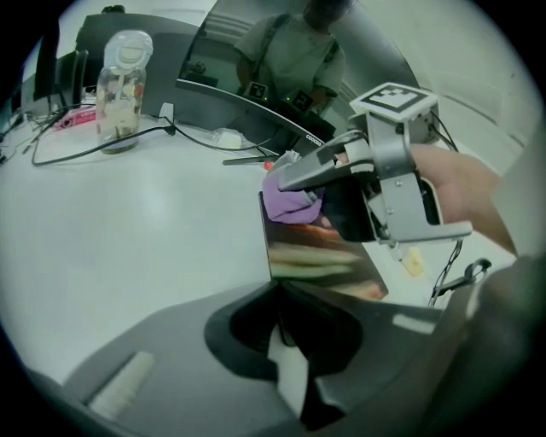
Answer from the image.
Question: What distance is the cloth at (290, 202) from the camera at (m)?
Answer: 0.15 meters from the camera.

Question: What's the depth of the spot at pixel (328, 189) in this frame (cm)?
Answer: Roughly 15 centimeters from the viewpoint.

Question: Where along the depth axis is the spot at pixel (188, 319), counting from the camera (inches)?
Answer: Somewhere near 3 inches.

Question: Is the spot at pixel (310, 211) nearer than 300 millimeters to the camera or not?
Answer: Yep

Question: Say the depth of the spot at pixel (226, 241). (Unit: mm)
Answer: The depth is 122 millimeters.

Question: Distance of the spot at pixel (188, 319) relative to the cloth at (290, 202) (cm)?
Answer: That's roughly 15 centimeters.

